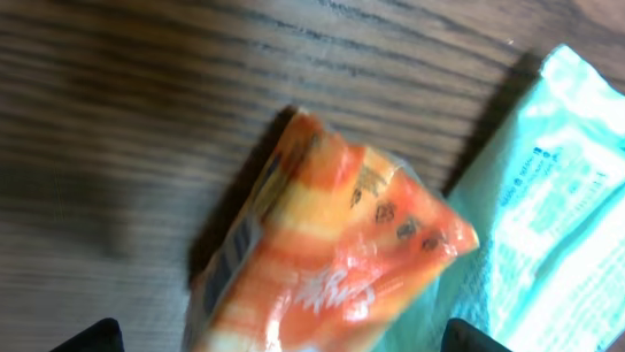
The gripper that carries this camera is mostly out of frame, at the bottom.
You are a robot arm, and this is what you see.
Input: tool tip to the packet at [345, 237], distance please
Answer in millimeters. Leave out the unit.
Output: 35
